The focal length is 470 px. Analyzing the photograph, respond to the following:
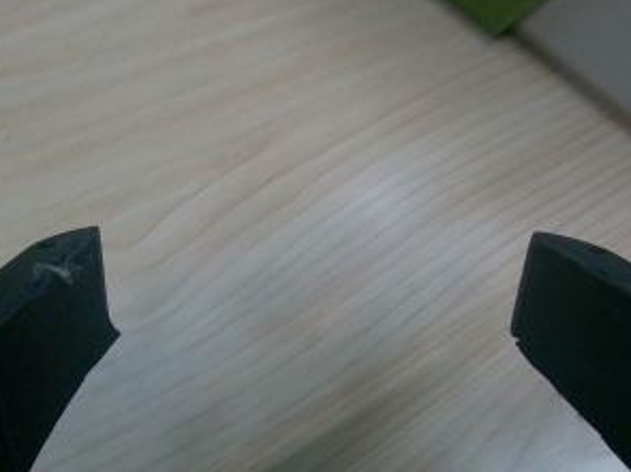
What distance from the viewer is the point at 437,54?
0.208m

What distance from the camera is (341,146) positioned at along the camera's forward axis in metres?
0.178

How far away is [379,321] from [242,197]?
2.49 inches

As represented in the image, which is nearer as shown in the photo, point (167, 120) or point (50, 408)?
point (50, 408)

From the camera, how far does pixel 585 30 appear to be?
18.6cm

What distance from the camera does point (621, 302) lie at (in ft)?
0.242

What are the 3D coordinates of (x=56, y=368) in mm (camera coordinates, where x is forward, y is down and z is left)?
(74, 22, 44)

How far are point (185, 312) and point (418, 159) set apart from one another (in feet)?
0.330

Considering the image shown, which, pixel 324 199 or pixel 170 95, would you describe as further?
pixel 170 95

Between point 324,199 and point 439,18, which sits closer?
point 324,199

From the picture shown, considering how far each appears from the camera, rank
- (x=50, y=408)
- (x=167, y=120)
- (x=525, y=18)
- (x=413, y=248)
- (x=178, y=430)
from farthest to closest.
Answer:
(x=525, y=18)
(x=167, y=120)
(x=413, y=248)
(x=178, y=430)
(x=50, y=408)

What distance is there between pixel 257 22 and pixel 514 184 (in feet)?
0.437

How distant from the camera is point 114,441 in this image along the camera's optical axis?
120mm

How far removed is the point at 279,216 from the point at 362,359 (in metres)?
0.055

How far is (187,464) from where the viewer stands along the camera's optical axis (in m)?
0.119

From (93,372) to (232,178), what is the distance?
0.080 m

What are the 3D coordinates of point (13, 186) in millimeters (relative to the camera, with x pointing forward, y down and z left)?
(159, -18, 111)

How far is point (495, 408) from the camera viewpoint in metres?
0.132

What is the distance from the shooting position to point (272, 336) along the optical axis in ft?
0.454

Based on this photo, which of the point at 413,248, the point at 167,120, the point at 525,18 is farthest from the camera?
the point at 525,18

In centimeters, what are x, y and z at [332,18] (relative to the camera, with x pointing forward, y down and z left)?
(21.8, -10.2, -0.7)

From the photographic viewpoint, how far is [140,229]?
0.154 meters

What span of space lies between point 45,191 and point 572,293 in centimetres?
16.2
